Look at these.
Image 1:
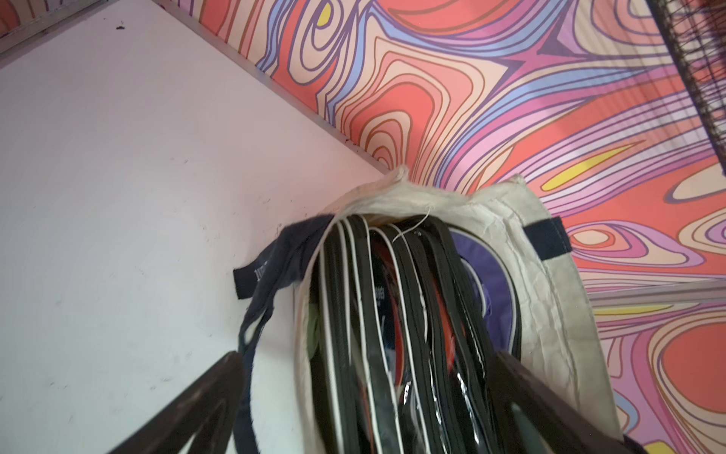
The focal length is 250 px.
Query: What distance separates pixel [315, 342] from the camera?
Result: 19.2 cm
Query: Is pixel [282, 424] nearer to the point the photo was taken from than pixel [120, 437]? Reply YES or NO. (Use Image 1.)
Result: NO
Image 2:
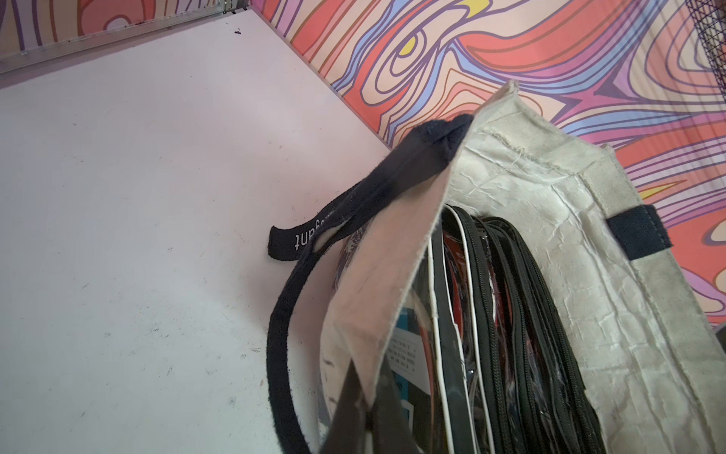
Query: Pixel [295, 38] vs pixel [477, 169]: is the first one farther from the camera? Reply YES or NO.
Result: YES
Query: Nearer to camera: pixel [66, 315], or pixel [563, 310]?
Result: Pixel [66, 315]
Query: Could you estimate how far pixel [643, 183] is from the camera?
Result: 44.2 cm
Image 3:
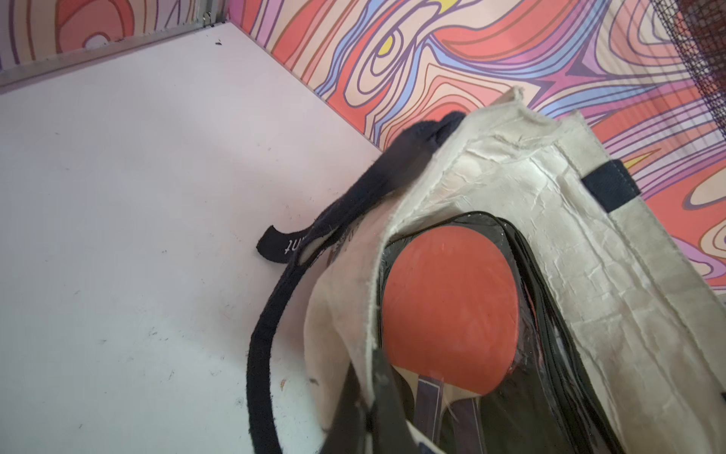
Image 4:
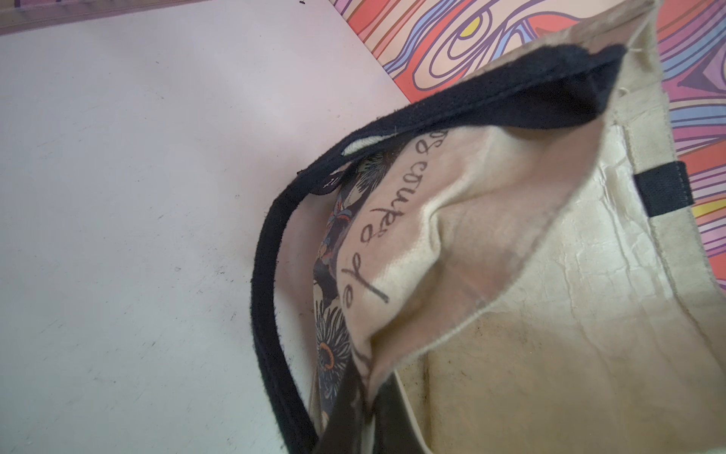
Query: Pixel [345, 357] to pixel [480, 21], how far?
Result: 48.8 cm
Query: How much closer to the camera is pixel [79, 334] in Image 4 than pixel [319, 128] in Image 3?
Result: 29.0 cm
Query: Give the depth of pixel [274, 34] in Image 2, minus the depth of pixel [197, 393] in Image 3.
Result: 23.8 cm
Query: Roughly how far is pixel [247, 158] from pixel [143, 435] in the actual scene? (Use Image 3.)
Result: 25.2 cm
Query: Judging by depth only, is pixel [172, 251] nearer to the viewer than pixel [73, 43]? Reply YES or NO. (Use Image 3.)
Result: YES
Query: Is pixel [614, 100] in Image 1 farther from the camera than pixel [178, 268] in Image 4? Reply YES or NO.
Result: YES
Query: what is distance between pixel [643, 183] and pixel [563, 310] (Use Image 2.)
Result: 36.4 cm
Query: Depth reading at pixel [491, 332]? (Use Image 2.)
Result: 20.8 cm
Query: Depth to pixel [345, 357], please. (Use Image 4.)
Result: 11.1 cm
